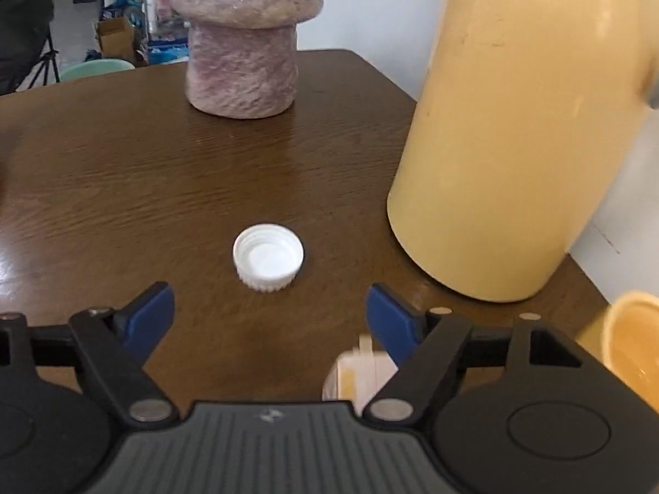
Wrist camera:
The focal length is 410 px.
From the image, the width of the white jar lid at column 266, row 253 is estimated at 40 millimeters.
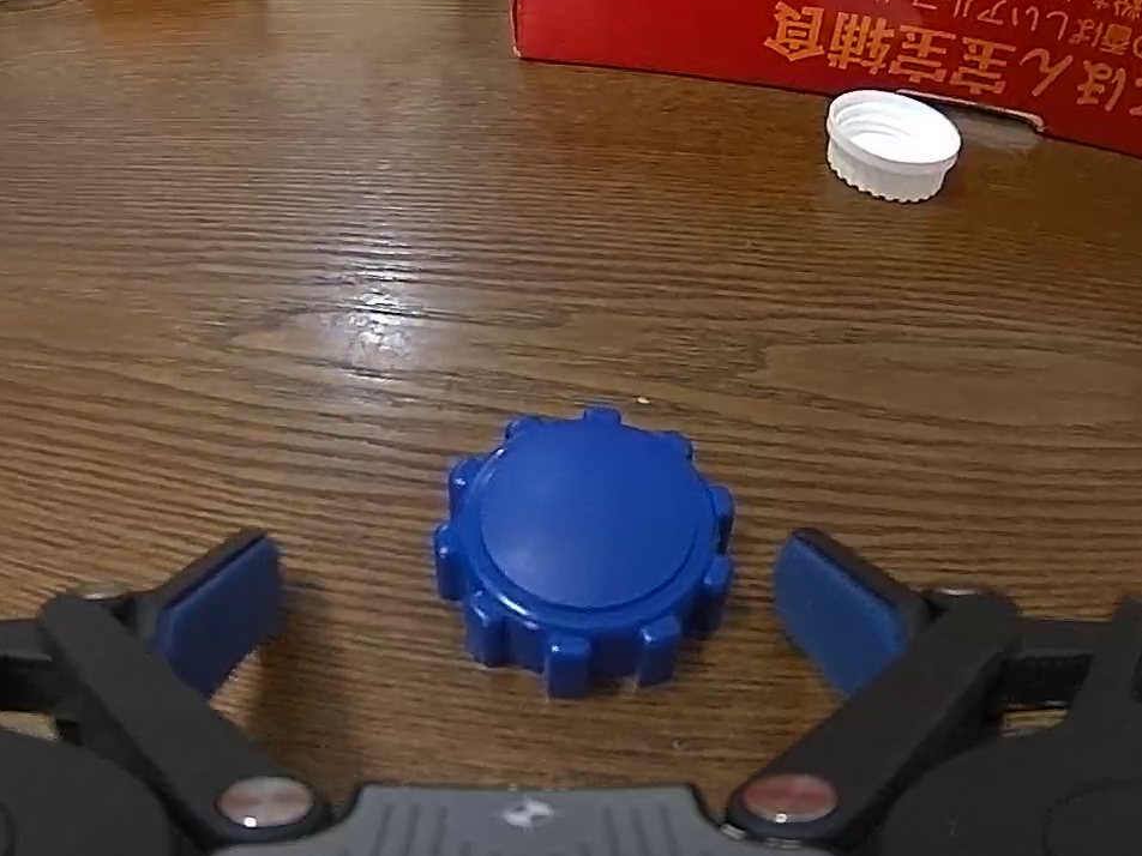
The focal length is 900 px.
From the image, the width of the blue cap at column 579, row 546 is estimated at 49 millimeters.
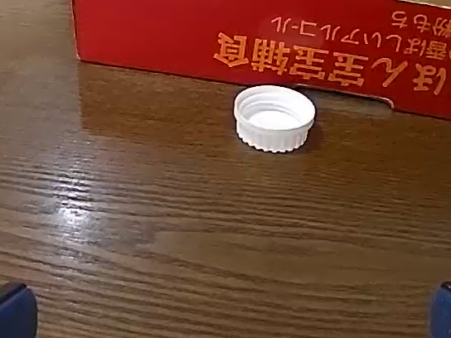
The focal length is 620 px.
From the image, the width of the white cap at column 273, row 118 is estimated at 41 millimeters.
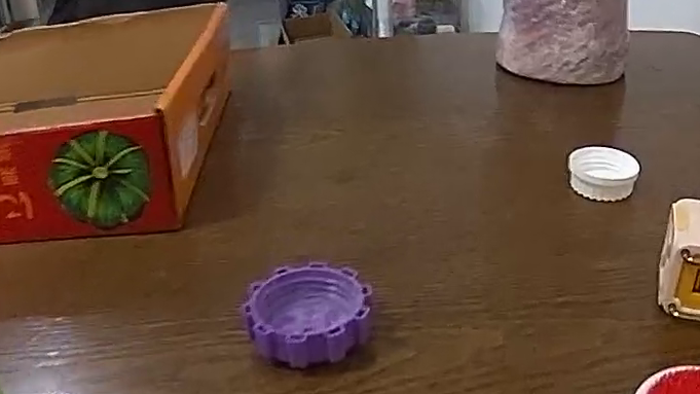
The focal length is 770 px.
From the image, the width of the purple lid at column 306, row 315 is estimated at 52 millimeters.
